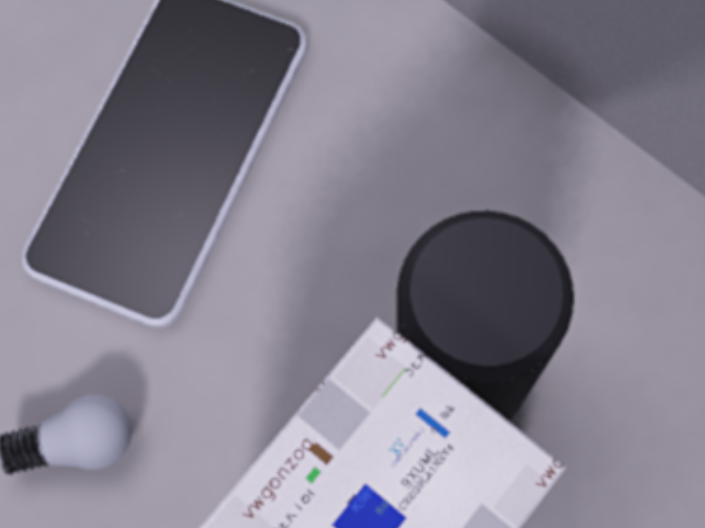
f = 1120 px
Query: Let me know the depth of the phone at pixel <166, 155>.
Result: It's 19.0 in away.
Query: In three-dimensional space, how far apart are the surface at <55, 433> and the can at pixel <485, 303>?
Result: Best guess: 7.5 in.
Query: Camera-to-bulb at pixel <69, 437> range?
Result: Roughly 16.9 in.
